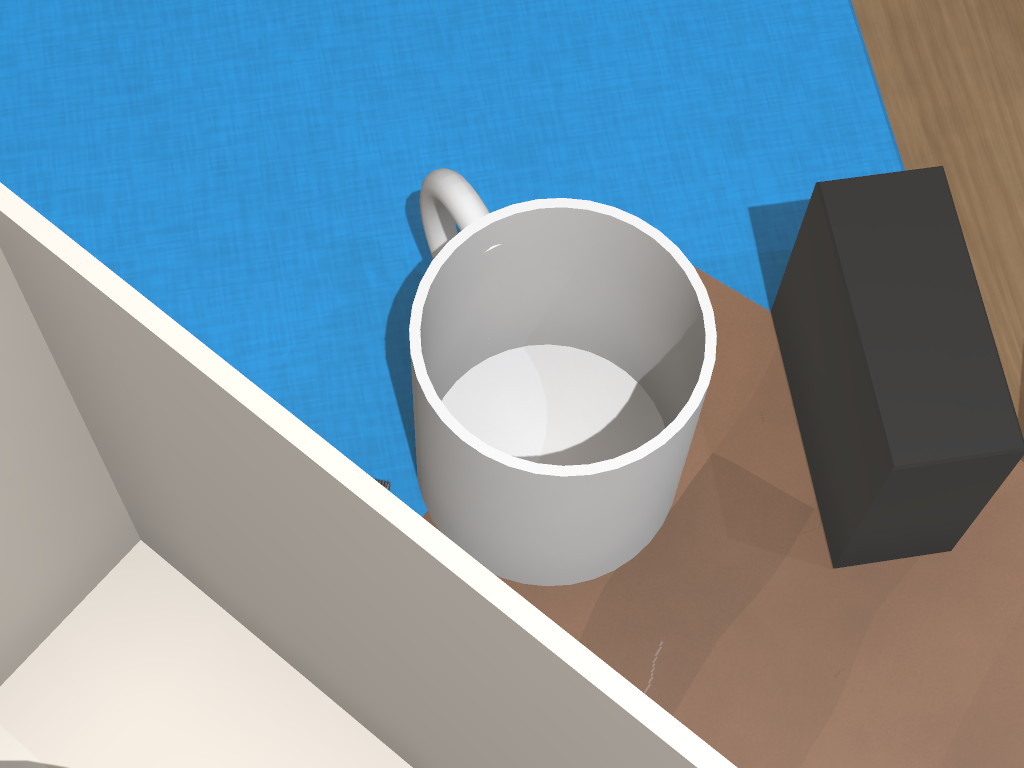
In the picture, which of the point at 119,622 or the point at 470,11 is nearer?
the point at 119,622

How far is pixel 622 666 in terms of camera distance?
56.2 cm

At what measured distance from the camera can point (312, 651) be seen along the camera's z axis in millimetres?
512

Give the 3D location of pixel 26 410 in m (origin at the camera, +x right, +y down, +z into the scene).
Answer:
(-0.119, 0.006, 0.454)

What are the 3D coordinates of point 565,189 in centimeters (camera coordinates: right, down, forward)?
(1.8, -6.6, 62.9)

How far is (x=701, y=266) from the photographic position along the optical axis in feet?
2.028

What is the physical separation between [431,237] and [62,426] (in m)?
0.145

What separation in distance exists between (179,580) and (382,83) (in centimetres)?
19.0

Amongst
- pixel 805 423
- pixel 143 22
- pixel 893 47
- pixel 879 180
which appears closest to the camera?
pixel 879 180

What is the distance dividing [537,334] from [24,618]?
180mm

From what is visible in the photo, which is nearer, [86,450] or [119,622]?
[86,450]

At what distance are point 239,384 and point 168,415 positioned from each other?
0.186 feet

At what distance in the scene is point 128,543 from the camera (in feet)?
1.852

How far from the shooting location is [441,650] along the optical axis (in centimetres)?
39.9

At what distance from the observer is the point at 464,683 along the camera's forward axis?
16.09 inches

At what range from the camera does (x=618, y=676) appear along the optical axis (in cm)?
33.6

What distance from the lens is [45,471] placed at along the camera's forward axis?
0.484 metres
